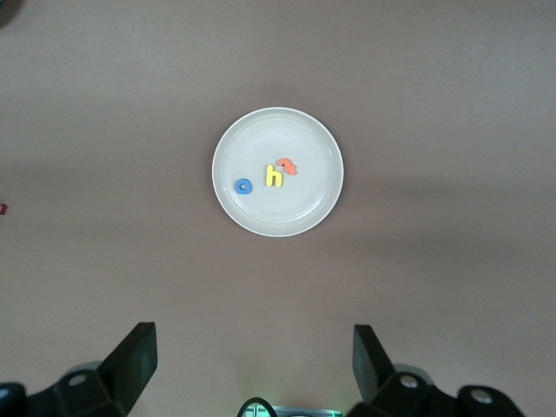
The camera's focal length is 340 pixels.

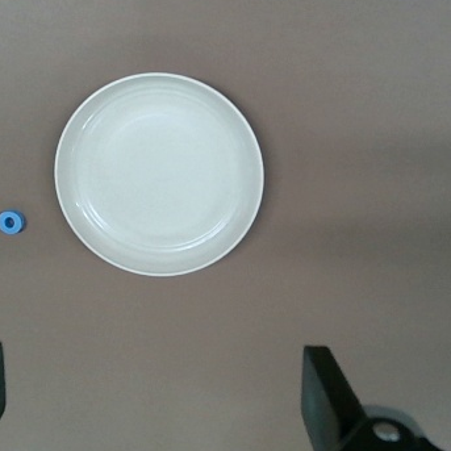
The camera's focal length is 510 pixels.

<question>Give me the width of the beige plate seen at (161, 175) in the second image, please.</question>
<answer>199 millimetres, roughly.</answer>
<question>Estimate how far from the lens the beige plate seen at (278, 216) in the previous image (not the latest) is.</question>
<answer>The depth is 547 millimetres.</answer>
